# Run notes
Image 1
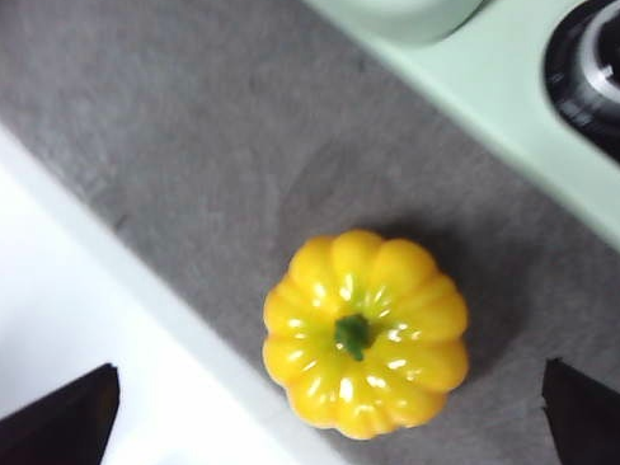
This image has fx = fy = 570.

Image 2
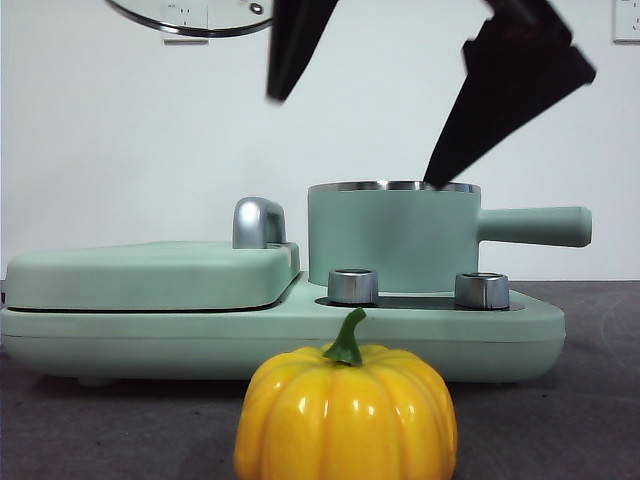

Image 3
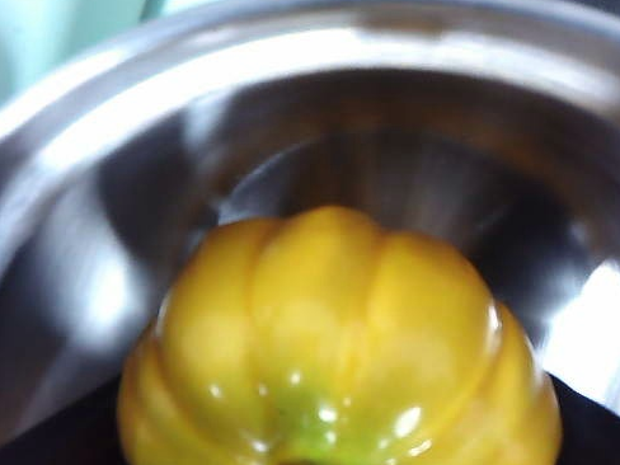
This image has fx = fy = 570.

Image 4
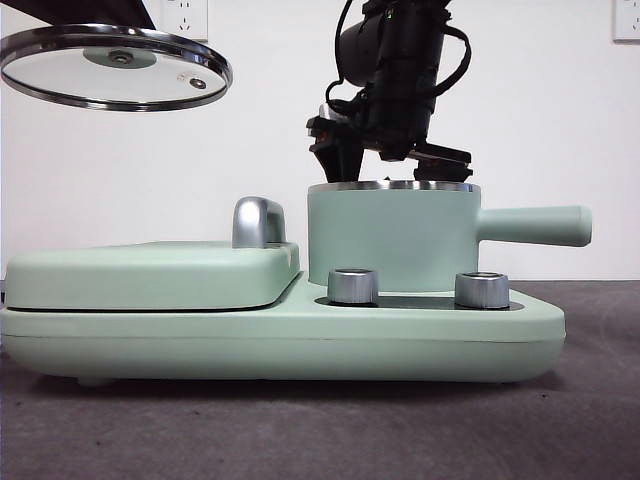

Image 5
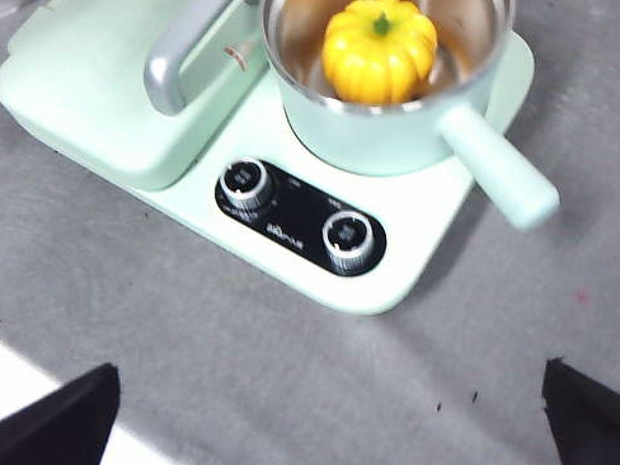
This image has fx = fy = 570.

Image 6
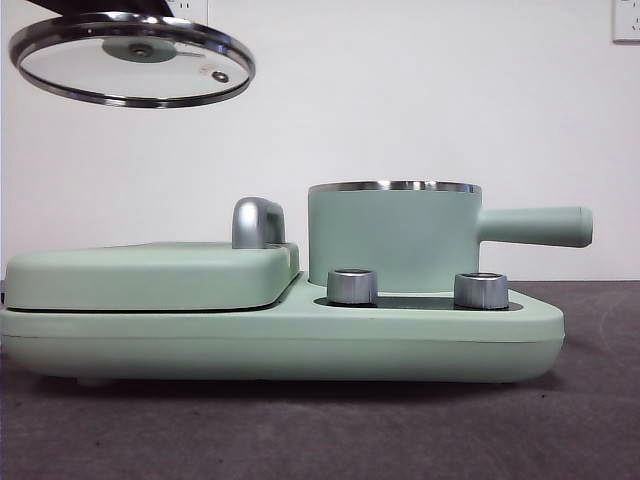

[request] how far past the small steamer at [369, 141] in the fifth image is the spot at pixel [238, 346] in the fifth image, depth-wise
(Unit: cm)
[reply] around 6.5 cm
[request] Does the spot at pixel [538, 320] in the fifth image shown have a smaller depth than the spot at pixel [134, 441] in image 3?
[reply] no
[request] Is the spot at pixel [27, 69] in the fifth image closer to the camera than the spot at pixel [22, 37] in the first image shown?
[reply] no
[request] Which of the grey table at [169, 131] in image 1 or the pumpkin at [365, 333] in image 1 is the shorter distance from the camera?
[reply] the pumpkin
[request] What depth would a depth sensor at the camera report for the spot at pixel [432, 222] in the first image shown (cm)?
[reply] around 24.9 cm
